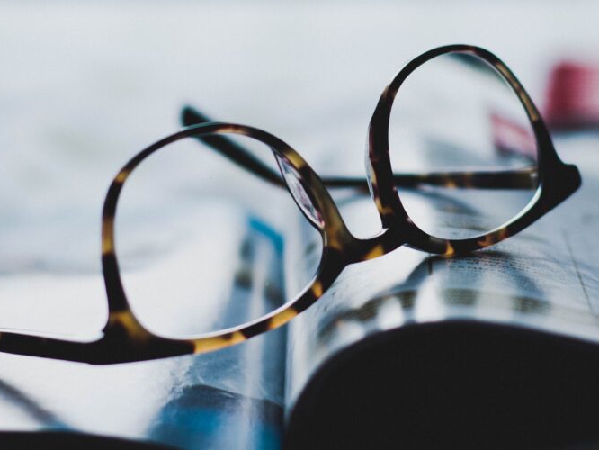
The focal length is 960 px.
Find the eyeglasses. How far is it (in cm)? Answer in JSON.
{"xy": [403, 196], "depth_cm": 21.9}
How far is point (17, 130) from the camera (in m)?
0.359
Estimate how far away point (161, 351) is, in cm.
17.3
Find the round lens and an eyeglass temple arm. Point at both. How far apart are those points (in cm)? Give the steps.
Round lens: at (210, 238), depth ≈ 24.6 cm
Eyeglass temple arm: at (362, 183), depth ≈ 24.7 cm
Offset across the image ≈ 4.2 cm
Depth offset = 24.7 − 24.6 = 0.1 cm
Total distance = √(offset across the image² + depth offset²) = √(4.2² + 0.1²) = 4.2 cm
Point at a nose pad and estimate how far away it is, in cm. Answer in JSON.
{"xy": [299, 193], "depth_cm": 19.5}
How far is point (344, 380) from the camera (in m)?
0.160
